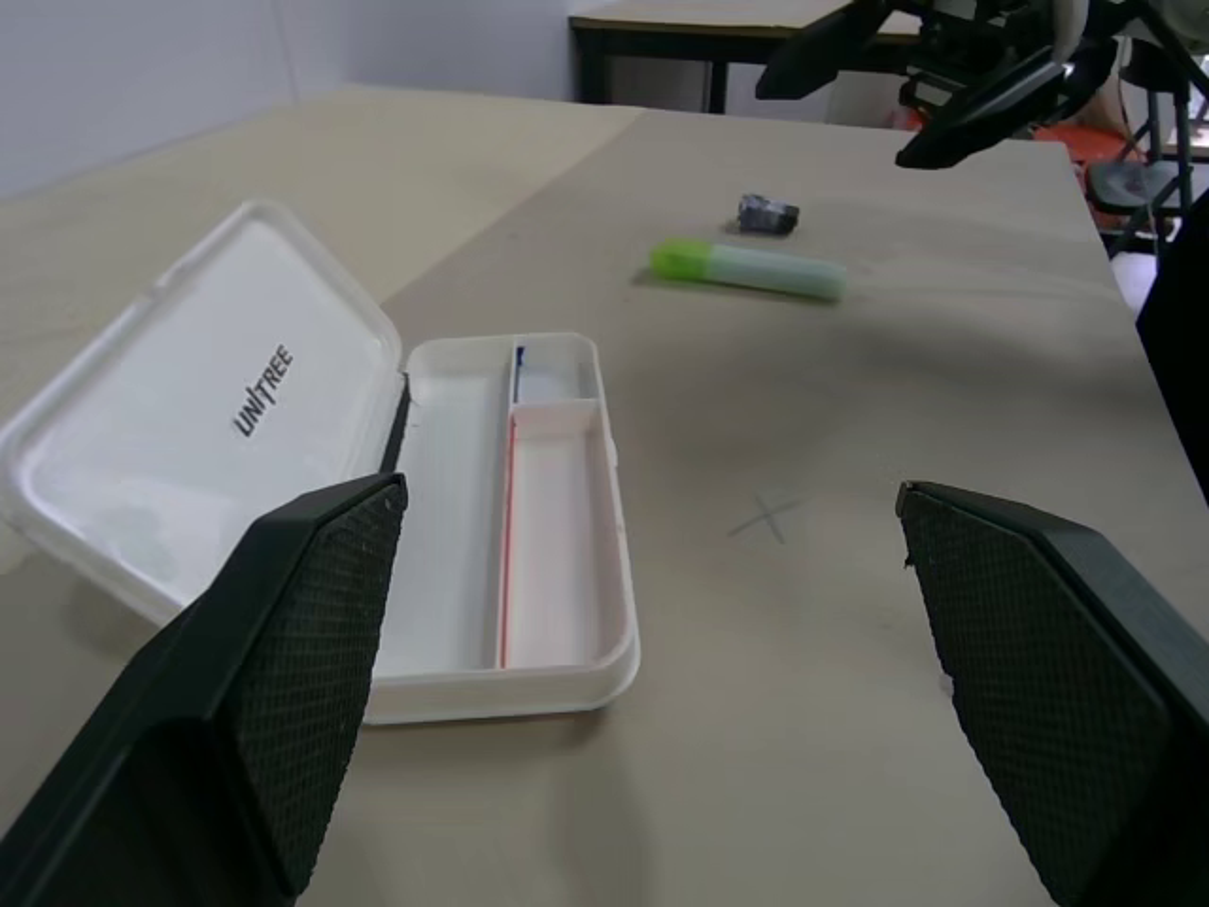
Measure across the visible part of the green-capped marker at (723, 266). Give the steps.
Actual size ≈ 10.3 cm
Edge pixels: (651, 256), (845, 283)
Size in the image = √((845 − 651)² + (283 − 256)²) = 196 px
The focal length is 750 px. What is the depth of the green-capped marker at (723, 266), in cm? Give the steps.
Depth = focal length × actual size ÷ size in the image = 750 × 10.3 ÷ 196 = 39.4 cm
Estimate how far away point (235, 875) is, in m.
0.063
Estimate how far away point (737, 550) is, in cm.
23.3
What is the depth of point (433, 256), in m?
0.440
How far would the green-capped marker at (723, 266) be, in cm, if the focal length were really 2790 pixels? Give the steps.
Depth = focal length × actual size ÷ size in the image = 2790 × 10.3 ÷ 196 = 146.6 cm
